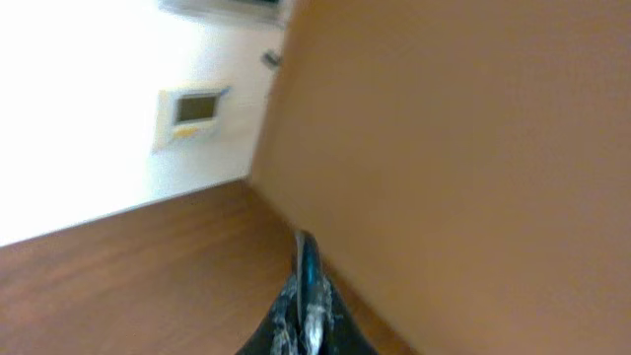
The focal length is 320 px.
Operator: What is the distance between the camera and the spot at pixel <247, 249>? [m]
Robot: Roughly 0.671 metres from the viewpoint.
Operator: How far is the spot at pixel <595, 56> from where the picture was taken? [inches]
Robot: 15.8 inches.
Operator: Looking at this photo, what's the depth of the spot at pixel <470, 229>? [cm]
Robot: The camera is 53.2 centimetres from the spot at pixel <470, 229>.
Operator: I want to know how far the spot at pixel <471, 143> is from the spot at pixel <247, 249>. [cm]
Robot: Just about 47.0 centimetres.
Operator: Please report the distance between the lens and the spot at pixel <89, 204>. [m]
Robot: I'd estimate 0.577 metres.
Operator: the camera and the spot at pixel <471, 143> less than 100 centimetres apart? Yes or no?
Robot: Yes.
